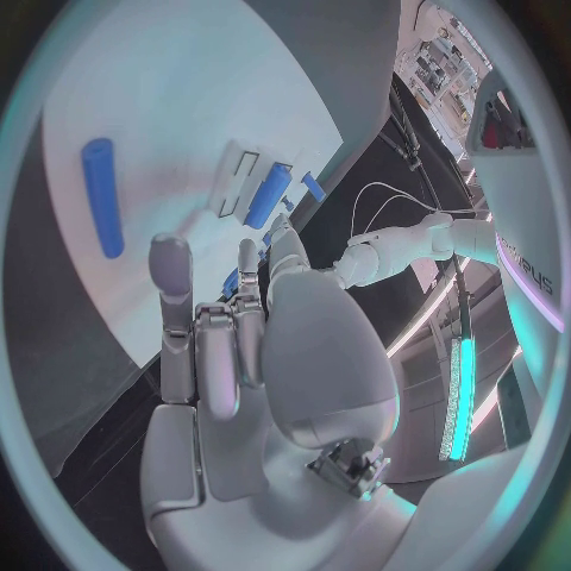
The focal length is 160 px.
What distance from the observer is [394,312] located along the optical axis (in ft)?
3.320

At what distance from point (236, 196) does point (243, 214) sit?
0.025m

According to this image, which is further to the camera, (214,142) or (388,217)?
(388,217)

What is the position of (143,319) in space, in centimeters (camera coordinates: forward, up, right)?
(14.6, -3.3, -16.0)

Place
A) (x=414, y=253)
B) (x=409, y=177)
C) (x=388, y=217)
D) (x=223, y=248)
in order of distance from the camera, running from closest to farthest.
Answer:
(x=223, y=248) < (x=414, y=253) < (x=409, y=177) < (x=388, y=217)

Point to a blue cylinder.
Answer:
(101, 196)

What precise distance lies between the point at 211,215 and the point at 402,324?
1.367 metres

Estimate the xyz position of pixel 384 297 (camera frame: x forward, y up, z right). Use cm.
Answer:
(101.2, -7.7, 75.3)

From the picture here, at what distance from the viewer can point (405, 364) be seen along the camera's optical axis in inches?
91.79

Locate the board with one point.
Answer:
[179,85]

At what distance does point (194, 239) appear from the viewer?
140 millimetres

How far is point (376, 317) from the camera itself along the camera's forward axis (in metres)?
1.047

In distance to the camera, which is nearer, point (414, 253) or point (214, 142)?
point (214, 142)

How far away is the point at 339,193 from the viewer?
0.673 metres

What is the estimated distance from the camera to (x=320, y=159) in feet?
0.802

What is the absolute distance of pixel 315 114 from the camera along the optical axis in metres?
0.133

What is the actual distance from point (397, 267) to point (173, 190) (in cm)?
48.2

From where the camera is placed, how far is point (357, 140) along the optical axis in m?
0.331

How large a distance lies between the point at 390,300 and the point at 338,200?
0.741m
